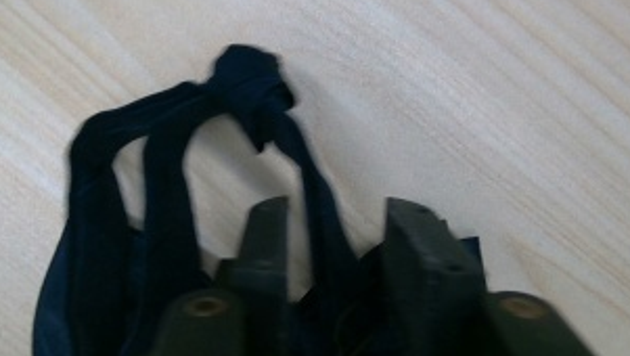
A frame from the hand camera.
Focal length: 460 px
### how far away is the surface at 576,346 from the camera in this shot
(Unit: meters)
~0.061 meters.

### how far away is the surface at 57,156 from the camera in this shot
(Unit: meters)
~0.120 meters.

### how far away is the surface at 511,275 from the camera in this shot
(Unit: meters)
~0.131 meters.

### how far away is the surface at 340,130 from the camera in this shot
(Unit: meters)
~0.128 meters.

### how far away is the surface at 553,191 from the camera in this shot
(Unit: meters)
~0.133 meters.

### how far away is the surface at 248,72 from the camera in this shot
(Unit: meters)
~0.098 meters.

